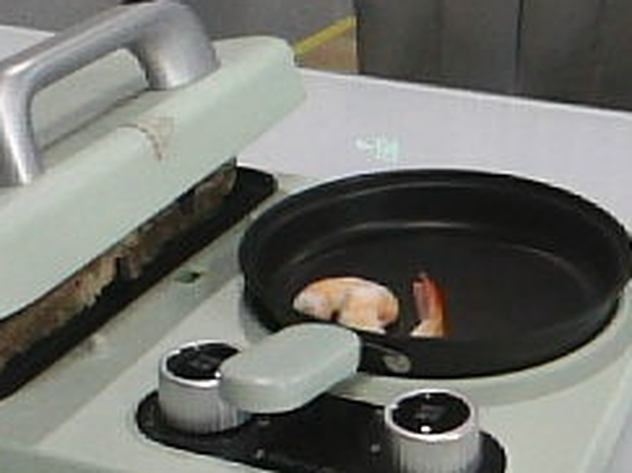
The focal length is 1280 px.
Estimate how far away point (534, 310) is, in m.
0.524
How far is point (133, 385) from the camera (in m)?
0.462
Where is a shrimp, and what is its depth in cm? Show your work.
Position in the image: (352, 302)
Opposite edges: (304, 288), (399, 315)
Size in the image = sqrt((399 - 304)**2 + (315 - 288)**2) = 99 px
True size ~ 4.1 cm
Distance = focal length * true size / size in the image = 1280 * 4.1 / 99 = 53.0 cm
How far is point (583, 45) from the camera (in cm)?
179.0
